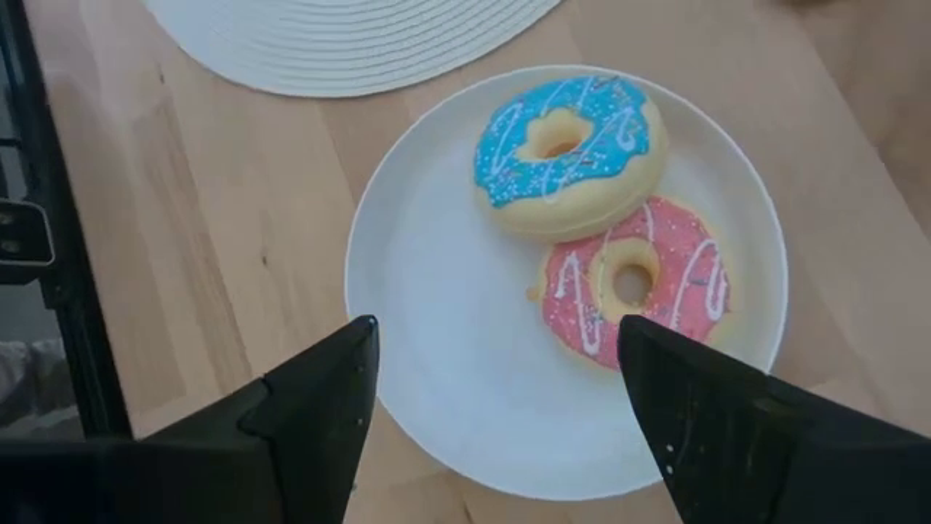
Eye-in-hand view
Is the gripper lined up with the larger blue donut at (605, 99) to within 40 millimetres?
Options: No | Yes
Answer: No
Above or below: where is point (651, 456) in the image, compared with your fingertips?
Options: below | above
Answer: below
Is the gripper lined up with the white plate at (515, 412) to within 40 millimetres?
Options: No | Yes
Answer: No
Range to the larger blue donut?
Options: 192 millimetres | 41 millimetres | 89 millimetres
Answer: 192 millimetres
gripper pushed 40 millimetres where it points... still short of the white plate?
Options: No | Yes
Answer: Yes
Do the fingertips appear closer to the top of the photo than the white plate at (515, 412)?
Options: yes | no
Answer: yes
